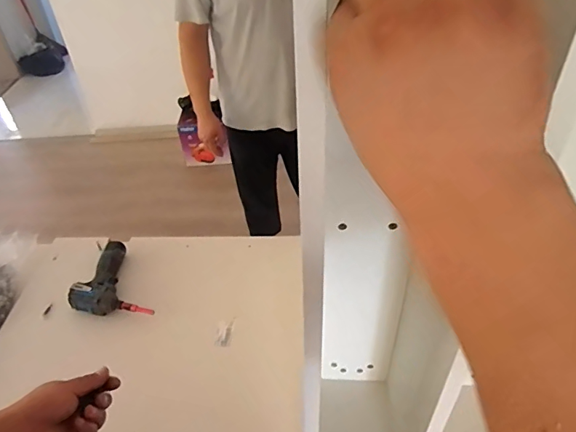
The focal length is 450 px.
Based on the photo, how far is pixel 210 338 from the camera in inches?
37.33

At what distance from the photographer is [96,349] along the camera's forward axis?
964mm

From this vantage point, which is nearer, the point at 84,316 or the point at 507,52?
the point at 507,52

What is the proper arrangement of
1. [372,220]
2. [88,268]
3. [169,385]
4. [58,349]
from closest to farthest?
[372,220] < [169,385] < [58,349] < [88,268]

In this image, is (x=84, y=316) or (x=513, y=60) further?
(x=84, y=316)

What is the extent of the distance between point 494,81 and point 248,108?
4.639 ft

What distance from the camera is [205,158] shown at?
9.567ft

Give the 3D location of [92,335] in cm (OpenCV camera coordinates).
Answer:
(-45.4, 27.7, 100.0)

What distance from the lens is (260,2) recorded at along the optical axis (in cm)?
133.6

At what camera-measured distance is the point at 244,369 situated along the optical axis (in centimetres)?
88.1

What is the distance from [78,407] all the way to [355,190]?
0.460 meters

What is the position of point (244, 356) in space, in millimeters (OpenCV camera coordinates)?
(-91, 285, 904)

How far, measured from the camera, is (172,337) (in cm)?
96.2

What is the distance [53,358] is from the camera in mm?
960

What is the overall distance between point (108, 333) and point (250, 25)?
0.975 m

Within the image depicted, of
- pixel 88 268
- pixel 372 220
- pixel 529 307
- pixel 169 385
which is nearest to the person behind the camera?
pixel 529 307

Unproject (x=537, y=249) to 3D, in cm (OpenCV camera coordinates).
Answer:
(9.9, 1.4, 18.9)

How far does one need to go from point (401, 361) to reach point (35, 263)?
0.966 m

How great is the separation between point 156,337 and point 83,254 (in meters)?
0.362

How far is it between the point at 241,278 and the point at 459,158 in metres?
0.907

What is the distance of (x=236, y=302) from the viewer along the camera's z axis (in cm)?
102.1

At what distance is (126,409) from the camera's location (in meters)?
0.838

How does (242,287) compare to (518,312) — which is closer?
(518,312)
